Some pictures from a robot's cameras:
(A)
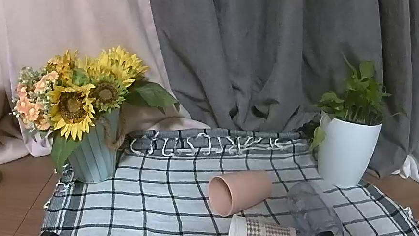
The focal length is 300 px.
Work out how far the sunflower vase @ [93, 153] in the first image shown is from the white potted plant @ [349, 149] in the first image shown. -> 20.7 in
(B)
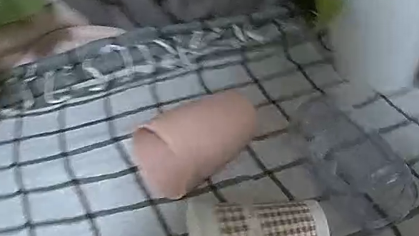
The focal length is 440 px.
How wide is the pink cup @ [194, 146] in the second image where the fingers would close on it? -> 2.7 in
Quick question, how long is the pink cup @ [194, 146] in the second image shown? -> 5.0 in
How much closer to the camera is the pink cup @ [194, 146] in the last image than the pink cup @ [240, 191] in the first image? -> 4.9 in
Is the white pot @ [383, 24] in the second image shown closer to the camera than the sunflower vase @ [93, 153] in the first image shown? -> Yes
